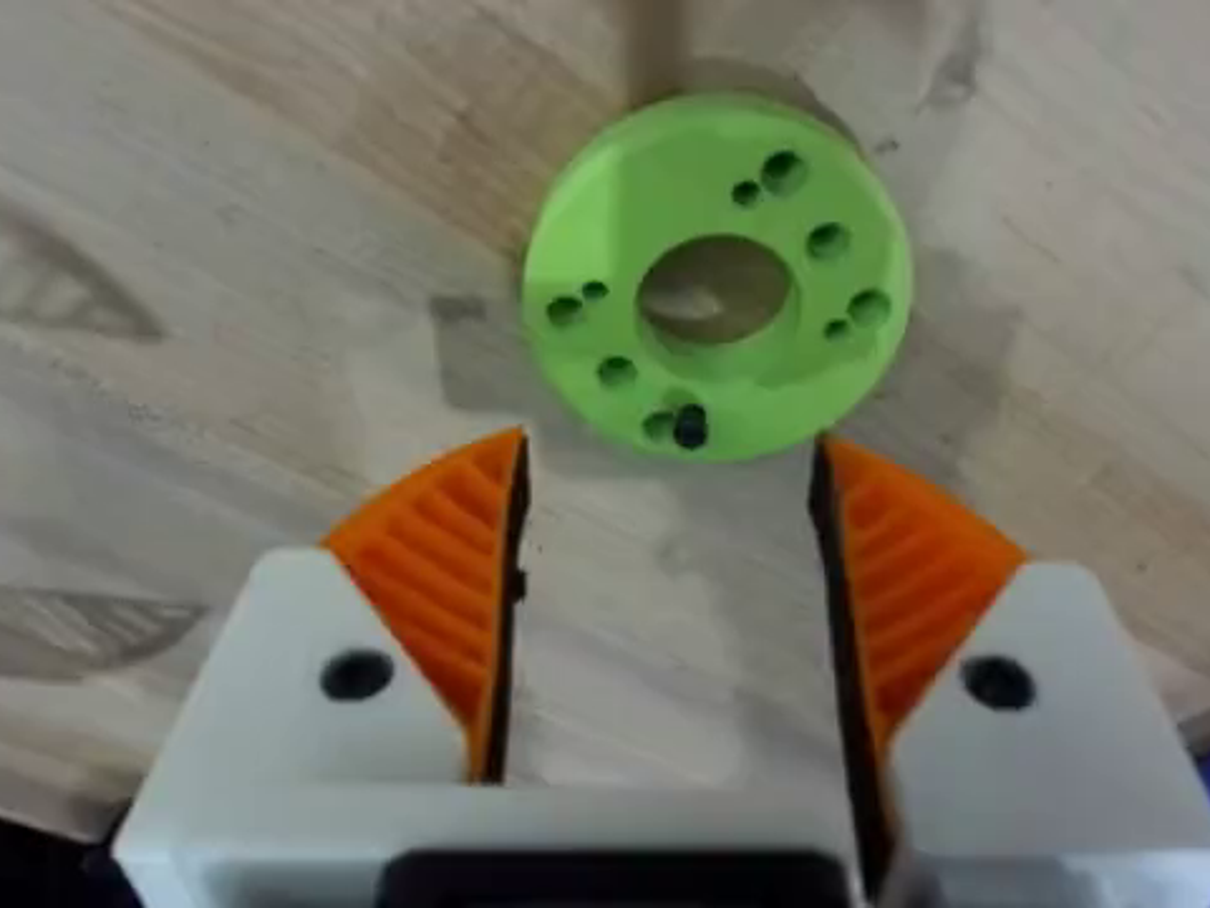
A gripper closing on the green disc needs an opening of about 9 centimeters.
